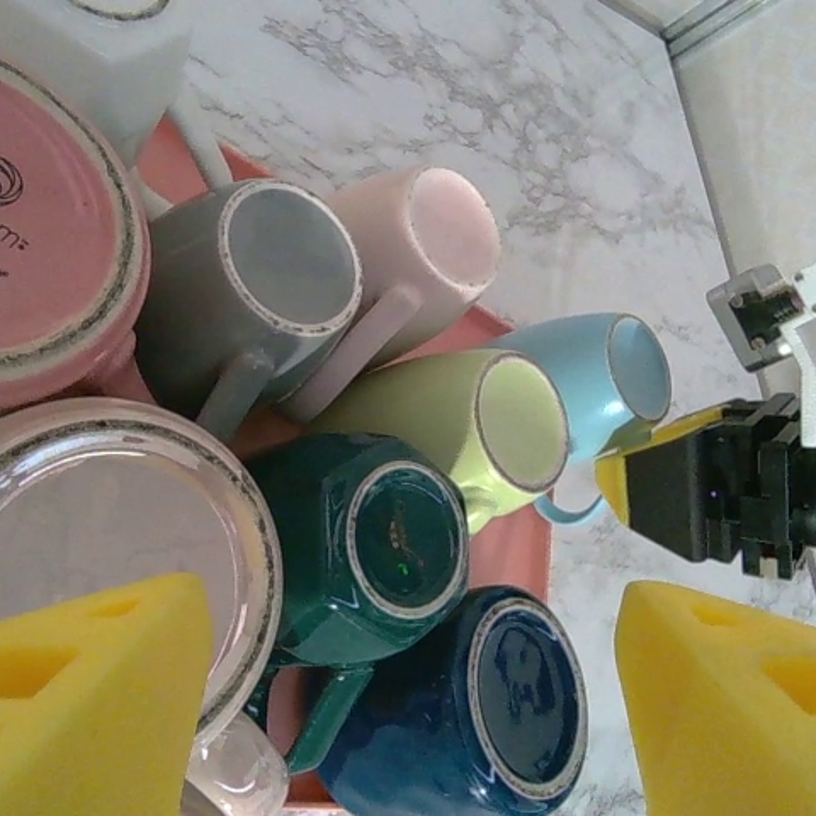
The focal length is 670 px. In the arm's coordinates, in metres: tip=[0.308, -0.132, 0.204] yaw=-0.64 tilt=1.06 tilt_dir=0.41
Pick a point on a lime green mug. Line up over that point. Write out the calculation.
Lime green mug: at (481, 412)
Going straight down, the gripper lands at: (196, 619)
Error right in the image ≈ 0.106 m
Error up in the image ≈ 0.077 m
Image right, in the arm's axes = (cos(yaw), sin(yaw)) = (cos(-0.64), sin(-0.64)) = (0.802, -0.597)
Image up, in the arm's axes = (-sin(yaw), cos(yaw)) = (0.597, 0.802)
Move = error right × image right + error up × image up = 0.106 × (0.802, -0.597) + 0.077 × (0.597, 0.802) = (0.131, -0.002) m
New position = tip + move = (0.308, -0.132) + (0.131, -0.002) = (0.439, -0.134) m
Length of the move = √(0.131² + (-0.002)²) = 0.131 m
Lined up before the move (within 0.02 m)? 0.131 ≥ 0.02, so no
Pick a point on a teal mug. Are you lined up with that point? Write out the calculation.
Teal mug: at (371, 527)
Going straight down, the gripper lands at: (196, 619)
Error right in the image ≈ 0.051 m
Error up in the image ≈ 0.027 m
Image right, in the arm's axes = (cos(yaw), sin(yaw)) = (cos(-0.64), sin(-0.64)) = (0.802, -0.597)
Image up, in the arm's axes = (-sin(yaw), cos(yaw)) = (0.597, 0.802)
Move = error right × image right + error up × image up = 0.051 × (0.802, -0.597) + 0.027 × (0.597, 0.802) = (0.057, -0.009) m
New position = tip + move = (0.308, -0.132) + (0.057, -0.009) = (0.365, -0.141) m
Length of the move = √(0.057² + (-0.009)²) = 0.058 m
Lined up (within 0.02 m)? 0.058 ≥ 0.02, so no
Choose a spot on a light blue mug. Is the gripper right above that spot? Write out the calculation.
Light blue mug: at (606, 364)
Going straight down, the gripper lands at: (196, 619)
Error right in the image ≈ 0.188 m
Error up in the image ≈ 0.119 m
Image right, in the arm's axes = (cos(yaw), sin(yaw)) = (cos(-0.64), sin(-0.64)) = (0.802, -0.597)
Image up, in the arm's axes = (-sin(yaw), cos(yaw)) = (0.597, 0.802)
Move = error right × image right + error up × image up = 0.188 × (0.802, -0.597) + 0.119 × (0.597, 0.802) = (0.222, -0.017) m
New position = tip + move = (0.308, -0.132) + (0.222, -0.017) = (0.530, -0.149) m
Length of the move = √(0.222² + (-0.017)²) = 0.223 m
Lined up (within 0.02 m)? 0.223 ≥ 0.02, so no
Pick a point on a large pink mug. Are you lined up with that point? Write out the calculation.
Large pink mug: at (9, 259)
Going straight down, the gripper lands at: (196, 619)
Error right in the image ≈ -0.052 m
Error up in the image ≈ 0.071 m
Image right, in the arm's axes = (cos(yaw), sin(yaw)) = (cos(-0.64), sin(-0.64)) = (0.802, -0.597)
Image up, in the arm's axes = (-sin(yaw), cos(yaw)) = (0.597, 0.802)
Move = error right × image right + error up × image up = -0.052 × (0.802, -0.597) + 0.071 × (0.597, 0.802) = (0.001, 0.088) m
New position = tip + move = (0.308, -0.132) + (0.001, 0.088) = (0.309, -0.044) m
Length of the move = √(0.001² + 0.088²) = 0.088 m
Lined up (within 0.02 m)? 0.088 ≥ 0.02, so no
